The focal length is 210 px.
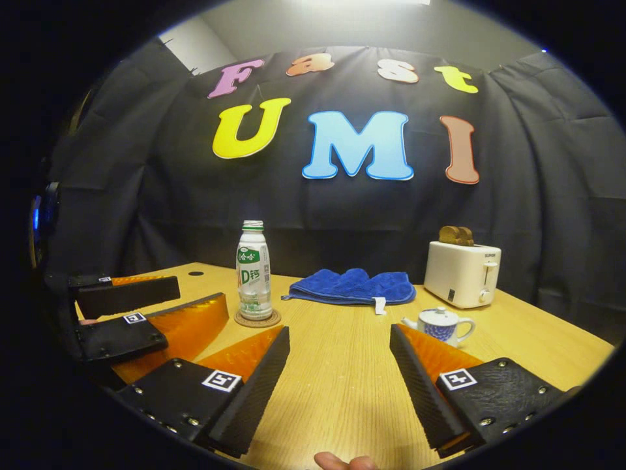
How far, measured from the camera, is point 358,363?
22.3cm

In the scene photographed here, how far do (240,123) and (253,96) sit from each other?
0.602 ft

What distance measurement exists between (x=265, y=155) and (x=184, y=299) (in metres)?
0.58

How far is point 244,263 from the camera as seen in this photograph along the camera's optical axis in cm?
33.6

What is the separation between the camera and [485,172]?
53.9 centimetres

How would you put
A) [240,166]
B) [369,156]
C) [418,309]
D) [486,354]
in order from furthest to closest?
1. [240,166]
2. [369,156]
3. [418,309]
4. [486,354]

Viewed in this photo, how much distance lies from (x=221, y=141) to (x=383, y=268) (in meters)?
0.80

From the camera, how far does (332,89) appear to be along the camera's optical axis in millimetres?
650

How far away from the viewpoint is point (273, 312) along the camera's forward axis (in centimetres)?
38.7

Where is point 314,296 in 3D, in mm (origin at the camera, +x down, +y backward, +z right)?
(171, -487, 2)

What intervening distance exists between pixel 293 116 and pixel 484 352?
0.92m

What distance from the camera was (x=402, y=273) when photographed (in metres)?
0.56

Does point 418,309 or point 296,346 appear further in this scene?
point 418,309

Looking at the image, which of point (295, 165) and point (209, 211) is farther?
point (209, 211)

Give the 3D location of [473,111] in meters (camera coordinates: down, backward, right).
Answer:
(-0.621, -0.526, 0.662)

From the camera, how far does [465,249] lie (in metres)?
0.37

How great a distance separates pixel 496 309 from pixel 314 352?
438 mm

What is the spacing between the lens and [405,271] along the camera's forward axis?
62.2cm

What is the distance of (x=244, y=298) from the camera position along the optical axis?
34.1 cm

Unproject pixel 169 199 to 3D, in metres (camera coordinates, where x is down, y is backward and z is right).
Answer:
(-0.173, -0.717, -0.618)

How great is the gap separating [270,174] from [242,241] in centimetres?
41.6

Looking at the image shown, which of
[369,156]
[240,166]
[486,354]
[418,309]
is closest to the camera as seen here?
[486,354]
